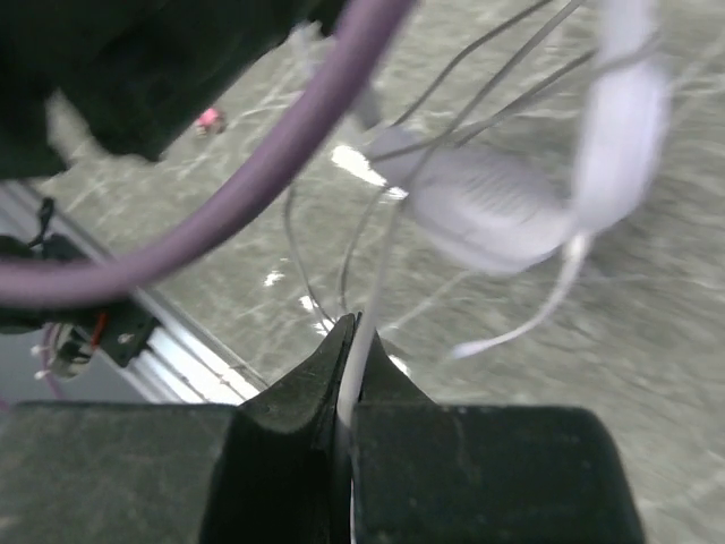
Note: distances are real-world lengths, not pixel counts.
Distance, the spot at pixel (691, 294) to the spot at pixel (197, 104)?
0.363 m

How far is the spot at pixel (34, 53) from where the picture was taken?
0.118 m

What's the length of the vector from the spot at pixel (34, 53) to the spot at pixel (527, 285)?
0.347 m

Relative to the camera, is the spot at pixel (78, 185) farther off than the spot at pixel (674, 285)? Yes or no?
yes

